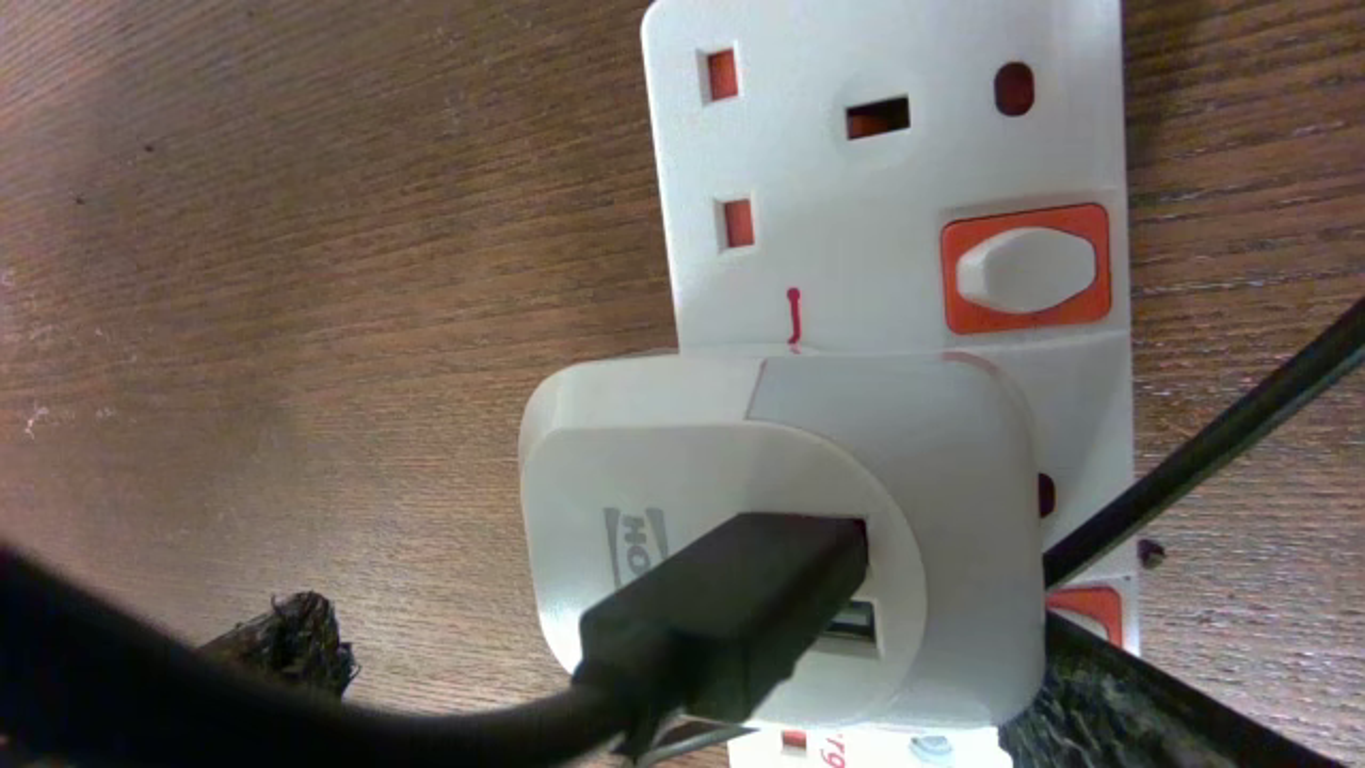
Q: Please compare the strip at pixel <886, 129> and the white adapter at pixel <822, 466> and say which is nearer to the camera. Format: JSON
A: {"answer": "white adapter"}
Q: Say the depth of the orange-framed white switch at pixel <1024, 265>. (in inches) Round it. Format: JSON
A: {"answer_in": 4}
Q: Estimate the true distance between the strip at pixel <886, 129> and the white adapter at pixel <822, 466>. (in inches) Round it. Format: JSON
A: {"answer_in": 2}
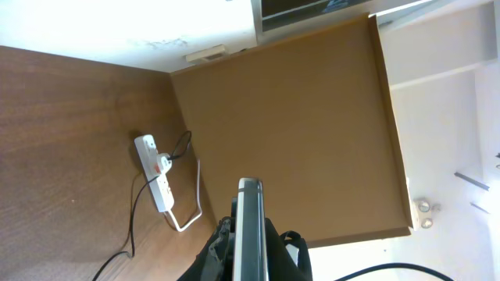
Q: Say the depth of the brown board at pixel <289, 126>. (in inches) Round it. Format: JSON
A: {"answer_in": 38}
